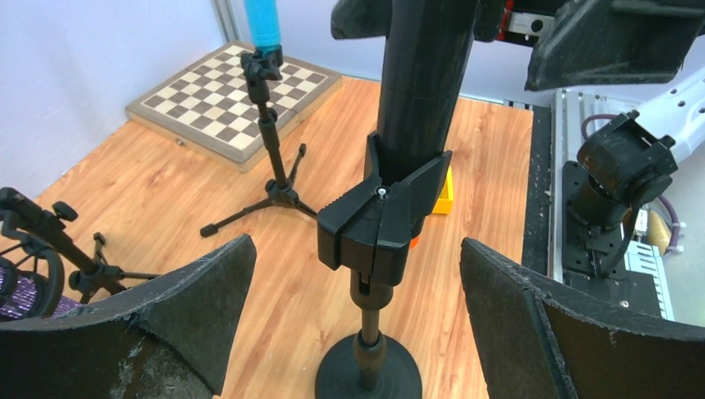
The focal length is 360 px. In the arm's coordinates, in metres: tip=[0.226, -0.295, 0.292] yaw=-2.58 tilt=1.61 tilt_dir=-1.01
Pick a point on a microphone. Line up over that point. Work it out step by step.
Microphone: at (265, 37)
Spot straight below the gripper: (355, 244)
Gap right in the image ≈ -0.099 m
Gap up in the image ≈ 0.293 m
Image right, in the arm's axes = (cos(yaw), sin(yaw)) = (cos(-2.58), sin(-2.58)) = (-0.846, -0.533)
Image up, in the arm's axes = (-sin(yaw), cos(yaw)) = (0.533, -0.846)
Move = gap right × image right + gap up × image up = -0.099 × (-0.846, -0.533) + 0.293 × (0.533, -0.846) = (0.240, -0.195) m
Goal = tip + move = (0.226, -0.295) + (0.240, -0.195) = (0.466, -0.490) m
Distance to move = √(0.240² + (-0.195)²) = 0.309 m
Already lined up (within 0.02 m)? 0.309 ≥ 0.02, so no
